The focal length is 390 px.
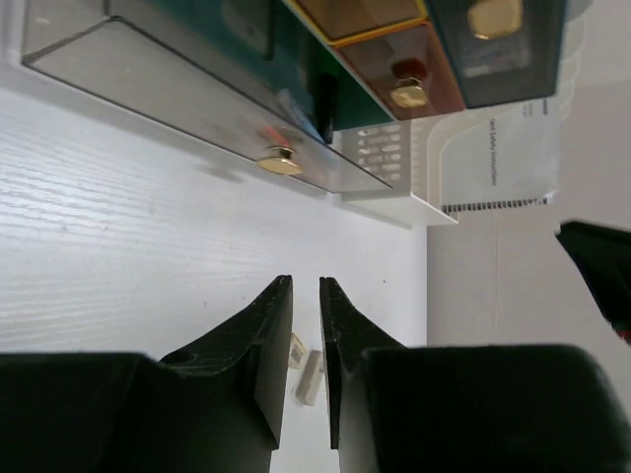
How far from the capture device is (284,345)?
0.437 ft

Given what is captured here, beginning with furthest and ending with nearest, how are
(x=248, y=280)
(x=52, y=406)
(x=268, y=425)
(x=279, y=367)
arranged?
1. (x=248, y=280)
2. (x=279, y=367)
3. (x=268, y=425)
4. (x=52, y=406)

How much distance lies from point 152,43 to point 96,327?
0.497 ft

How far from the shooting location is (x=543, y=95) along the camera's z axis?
353 mm

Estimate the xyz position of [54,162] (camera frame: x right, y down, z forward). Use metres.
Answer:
(-0.135, -0.041, 0.196)

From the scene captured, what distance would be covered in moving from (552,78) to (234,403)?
0.376 meters

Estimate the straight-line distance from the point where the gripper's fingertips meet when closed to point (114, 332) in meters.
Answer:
0.140

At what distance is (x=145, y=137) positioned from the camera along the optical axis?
0.243 m

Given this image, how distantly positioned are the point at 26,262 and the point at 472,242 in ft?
2.818

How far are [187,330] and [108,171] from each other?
11.8 cm

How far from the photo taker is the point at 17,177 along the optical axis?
0.182m

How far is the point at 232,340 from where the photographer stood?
8.5cm

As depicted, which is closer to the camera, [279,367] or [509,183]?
[279,367]

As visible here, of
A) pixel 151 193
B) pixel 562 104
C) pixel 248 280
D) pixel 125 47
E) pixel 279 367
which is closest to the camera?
pixel 279 367

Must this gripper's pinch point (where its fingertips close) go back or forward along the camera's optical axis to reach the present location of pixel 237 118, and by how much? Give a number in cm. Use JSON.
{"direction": "forward", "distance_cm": 9.2}

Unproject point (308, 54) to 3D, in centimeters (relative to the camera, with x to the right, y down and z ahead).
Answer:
(-1.1, -20.0, 40.9)

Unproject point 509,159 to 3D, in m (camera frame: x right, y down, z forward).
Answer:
(0.307, -0.133, 0.616)

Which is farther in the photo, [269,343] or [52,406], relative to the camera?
[269,343]

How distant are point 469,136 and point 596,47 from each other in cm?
28.3

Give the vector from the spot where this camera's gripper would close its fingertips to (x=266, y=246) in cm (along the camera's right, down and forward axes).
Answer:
(-4.1, -1.2, 20.4)

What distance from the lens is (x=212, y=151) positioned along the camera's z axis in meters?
0.295

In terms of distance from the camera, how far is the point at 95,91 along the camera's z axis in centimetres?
20.9

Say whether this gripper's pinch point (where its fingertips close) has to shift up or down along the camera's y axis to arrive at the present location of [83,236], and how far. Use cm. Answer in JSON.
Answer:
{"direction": "up", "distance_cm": 2.0}

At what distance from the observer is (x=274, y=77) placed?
1.174 feet

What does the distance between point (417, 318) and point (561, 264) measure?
32.0cm

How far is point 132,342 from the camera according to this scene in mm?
234

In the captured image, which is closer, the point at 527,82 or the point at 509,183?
the point at 527,82
